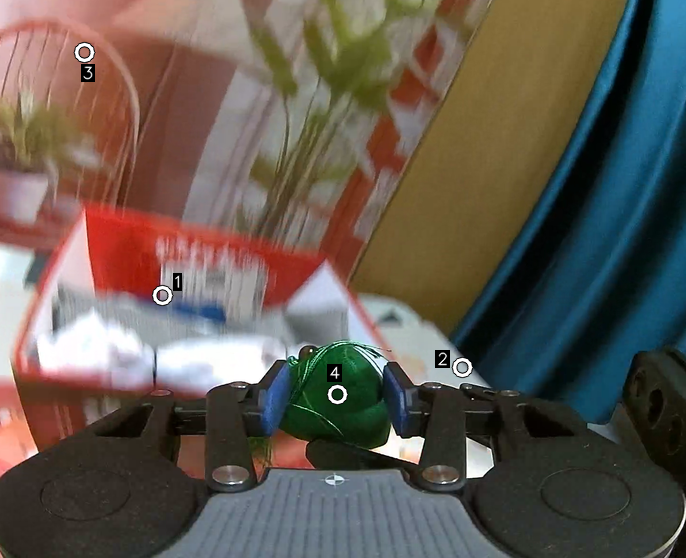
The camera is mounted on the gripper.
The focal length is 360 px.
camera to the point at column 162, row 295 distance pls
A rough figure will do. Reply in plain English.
I'd estimate 378 mm.
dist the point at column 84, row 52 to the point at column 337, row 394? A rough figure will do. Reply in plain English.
581 mm or so.
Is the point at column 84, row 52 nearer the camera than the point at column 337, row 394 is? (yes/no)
no
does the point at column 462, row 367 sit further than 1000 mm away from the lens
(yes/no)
no
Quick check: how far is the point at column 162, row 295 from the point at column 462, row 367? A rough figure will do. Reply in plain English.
Around 504 mm.
